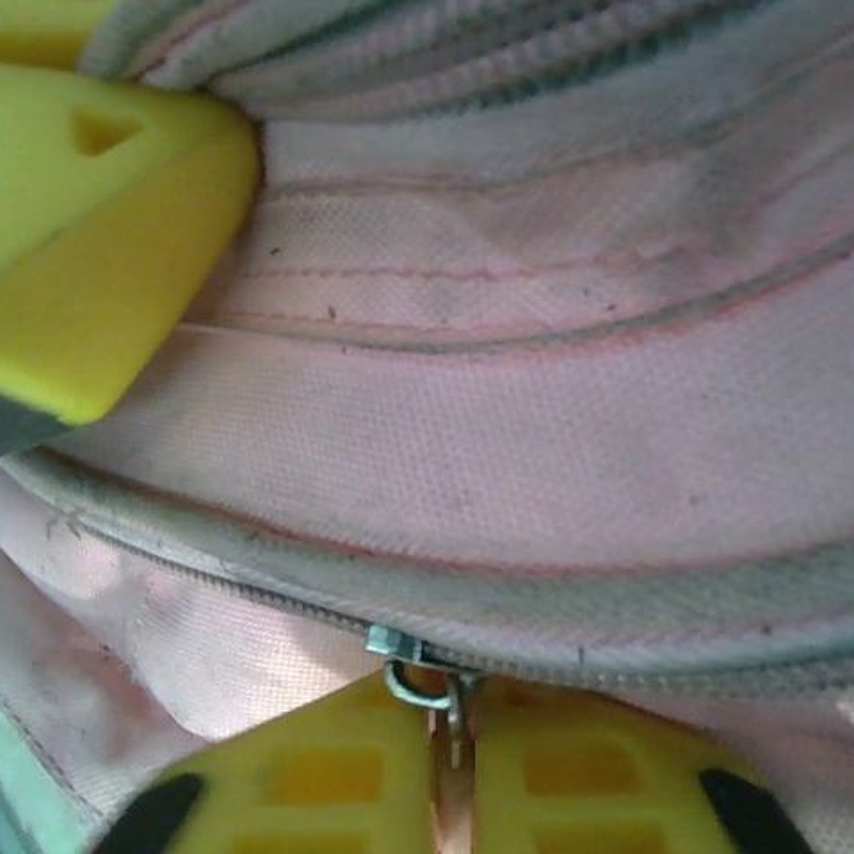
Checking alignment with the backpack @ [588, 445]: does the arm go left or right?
Right, as far as I can tell.
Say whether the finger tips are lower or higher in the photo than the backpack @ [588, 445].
The finger tips are lower in the photo.
